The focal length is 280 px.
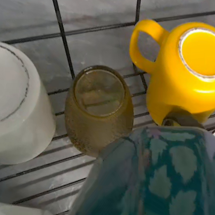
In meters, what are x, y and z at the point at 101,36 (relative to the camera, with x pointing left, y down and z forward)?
(0.003, -0.087, 0.404)

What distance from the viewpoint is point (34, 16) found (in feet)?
1.35

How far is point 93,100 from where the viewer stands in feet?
0.83

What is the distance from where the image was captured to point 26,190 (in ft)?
1.07

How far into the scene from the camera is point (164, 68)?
25.6 centimetres

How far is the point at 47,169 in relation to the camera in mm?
335

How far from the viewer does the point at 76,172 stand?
0.33 metres

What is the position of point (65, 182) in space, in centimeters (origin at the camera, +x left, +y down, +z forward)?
(4.5, 8.2, 32.9)

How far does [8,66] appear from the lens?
0.26 m

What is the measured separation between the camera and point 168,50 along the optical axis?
0.26 meters

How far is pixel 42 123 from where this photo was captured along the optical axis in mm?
274

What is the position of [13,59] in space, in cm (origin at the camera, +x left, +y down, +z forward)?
(7.2, -3.4, 26.2)
